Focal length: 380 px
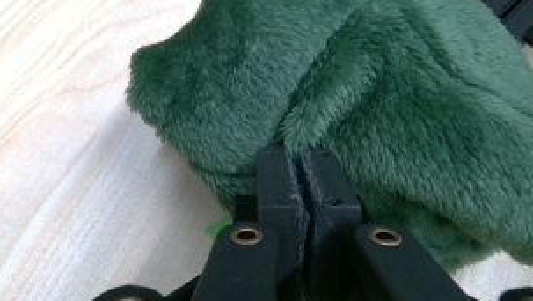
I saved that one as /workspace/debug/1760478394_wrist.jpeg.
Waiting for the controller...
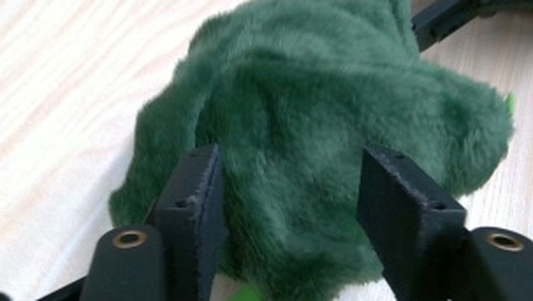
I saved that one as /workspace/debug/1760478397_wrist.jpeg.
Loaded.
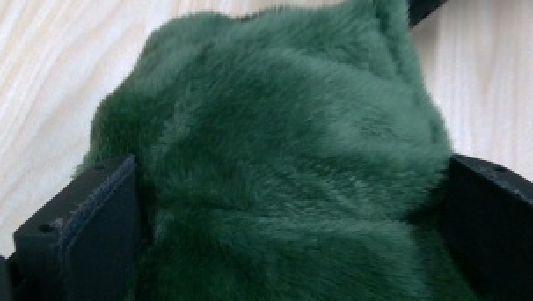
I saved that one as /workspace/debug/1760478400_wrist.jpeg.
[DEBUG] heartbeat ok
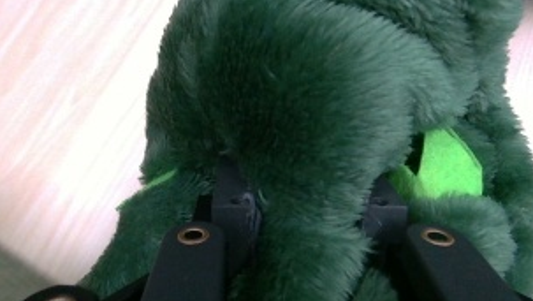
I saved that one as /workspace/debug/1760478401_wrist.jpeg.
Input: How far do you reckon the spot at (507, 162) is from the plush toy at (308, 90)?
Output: 5.5 centimetres
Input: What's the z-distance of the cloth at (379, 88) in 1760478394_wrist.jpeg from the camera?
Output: 11.1 centimetres
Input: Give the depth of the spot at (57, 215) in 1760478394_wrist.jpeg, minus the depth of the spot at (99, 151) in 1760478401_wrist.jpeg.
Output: -18.9 centimetres
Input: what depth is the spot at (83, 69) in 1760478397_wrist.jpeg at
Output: 21.5 centimetres
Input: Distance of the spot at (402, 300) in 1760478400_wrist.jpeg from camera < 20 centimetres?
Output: yep
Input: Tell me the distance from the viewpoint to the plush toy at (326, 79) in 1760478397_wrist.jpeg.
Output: 12.7 centimetres
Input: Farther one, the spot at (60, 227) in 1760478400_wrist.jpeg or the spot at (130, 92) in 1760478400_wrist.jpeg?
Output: the spot at (130, 92) in 1760478400_wrist.jpeg
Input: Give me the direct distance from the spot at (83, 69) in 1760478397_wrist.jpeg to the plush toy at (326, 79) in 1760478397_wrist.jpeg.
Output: 15.4 centimetres
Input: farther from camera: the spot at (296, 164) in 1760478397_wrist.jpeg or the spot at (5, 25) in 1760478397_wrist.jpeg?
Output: the spot at (5, 25) in 1760478397_wrist.jpeg
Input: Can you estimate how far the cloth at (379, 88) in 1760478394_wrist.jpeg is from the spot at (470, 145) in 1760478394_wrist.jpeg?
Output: 3.3 centimetres
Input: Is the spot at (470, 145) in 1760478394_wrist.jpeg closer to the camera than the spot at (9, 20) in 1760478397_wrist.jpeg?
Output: yep
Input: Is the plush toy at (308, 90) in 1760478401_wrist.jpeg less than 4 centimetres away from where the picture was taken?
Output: nope
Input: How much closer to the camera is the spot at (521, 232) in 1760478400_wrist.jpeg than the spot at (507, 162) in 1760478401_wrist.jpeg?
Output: 2.1 centimetres
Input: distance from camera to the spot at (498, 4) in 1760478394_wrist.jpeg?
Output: 14.5 centimetres
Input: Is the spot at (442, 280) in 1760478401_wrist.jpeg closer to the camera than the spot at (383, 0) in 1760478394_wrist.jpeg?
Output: yep
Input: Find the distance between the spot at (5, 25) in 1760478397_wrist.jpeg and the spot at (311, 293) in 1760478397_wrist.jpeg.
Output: 23.7 centimetres
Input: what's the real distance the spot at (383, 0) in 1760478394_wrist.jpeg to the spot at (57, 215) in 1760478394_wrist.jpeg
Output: 12.5 centimetres
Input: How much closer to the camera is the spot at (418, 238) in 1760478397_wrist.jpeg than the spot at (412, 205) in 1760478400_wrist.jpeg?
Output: 2.1 centimetres
